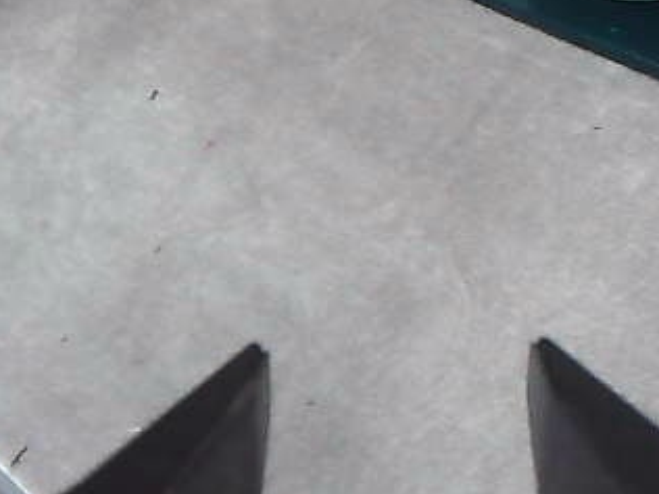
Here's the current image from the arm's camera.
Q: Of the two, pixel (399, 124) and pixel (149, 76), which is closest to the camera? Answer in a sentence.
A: Pixel (399, 124) is closer.
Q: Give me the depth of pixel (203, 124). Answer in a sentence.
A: It's about 408 millimeters away.
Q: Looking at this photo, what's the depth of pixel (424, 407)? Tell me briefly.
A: 326 millimeters.
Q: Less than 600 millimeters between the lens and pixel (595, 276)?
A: Yes.
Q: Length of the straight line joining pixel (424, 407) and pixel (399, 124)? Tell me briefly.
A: Just about 113 millimeters.
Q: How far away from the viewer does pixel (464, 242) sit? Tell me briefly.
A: Roughly 343 millimeters from the viewpoint.
